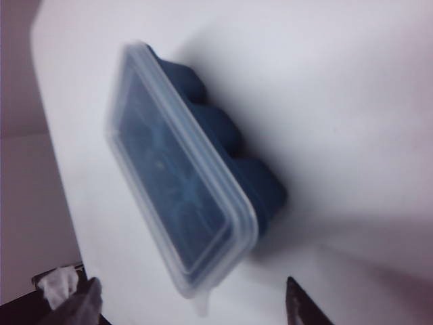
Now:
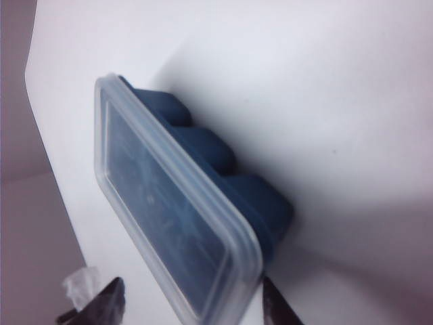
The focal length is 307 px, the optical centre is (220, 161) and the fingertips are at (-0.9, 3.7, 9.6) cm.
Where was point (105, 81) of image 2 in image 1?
[132, 47]
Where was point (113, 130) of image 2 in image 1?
[131, 94]
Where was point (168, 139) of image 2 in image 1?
[186, 114]
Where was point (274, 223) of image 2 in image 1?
[271, 205]
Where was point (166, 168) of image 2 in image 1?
[181, 140]
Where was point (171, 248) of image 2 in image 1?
[172, 211]
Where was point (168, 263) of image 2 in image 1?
[166, 223]
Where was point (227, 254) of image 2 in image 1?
[227, 226]
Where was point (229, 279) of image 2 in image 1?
[224, 246]
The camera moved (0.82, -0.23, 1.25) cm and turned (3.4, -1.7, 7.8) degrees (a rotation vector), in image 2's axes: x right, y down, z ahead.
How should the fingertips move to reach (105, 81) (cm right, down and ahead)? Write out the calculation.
Match in image 1: (132, 47)
Lens distortion: small
Without the rotation = (132, 47) rotated by (-3.4, 1.7, -7.8) degrees = (130, 80)
Shift in x = 130 - 105 = 25 px
Pixels from centre = 130 - 220 = -90 px
Depth = (focal length × move right - pixels from centre × move ahead) / shift = (307 × 0.82 - (-90) × 1.25) / 25 = (251.74 - (-112.5)) / 25 = 364.24 / 25 = 14.6 cm
Right of the camera = (x - centre x) × depth / focal length = (105 - 220) × 14.6 / 307 = -5.5 cm
Down from the camera = (y - centre y) × depth / focal length = (81 - 161) × 14.6 / 307 = -3.8 cm
From the fingertips = (right, down, depth) - fingertips = (-5.5, -3.8, 14.6) - (-0.9, 3.7, 9.6) = (-4.6, -7.5, 5.0) cm
Would the fingertips close on that exact spot? no
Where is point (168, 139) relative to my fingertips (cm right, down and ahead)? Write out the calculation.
Match in image 1: (186, 114)
Lens distortion: small
Without the rotation = (186, 114) rotated by (-3.4, 1.7, -7.8) degrees = (191, 137)
Shift in x = 191 - 168 = 23 px
Pixels from centre = 191 - 220 = -29 px
Depth = (focal length × move right - pixels from centre × move ahead) / shift = (307 × 0.82 - (-29) × 1.25) / 23 = (251.74 - (-36.25)) / 23 = 287.99 / 23 = 12.5 cm
Right of the camera = (x - centre x) × depth / focal length = (168 - 220) × 12.5 / 307 = -2.1 cm
Down from the camera = (y - centre y) × depth / focal length = (139 - 161) × 12.5 / 307 = -0.9 cm
From the fingertips = (right, down, depth) - fingertips = (-2.1, -0.9, 12.5) - (-0.9, 3.7, 9.6) = (-1.2, -4.6, 2.9) cm
Would the fingertips close on that exact spot? no
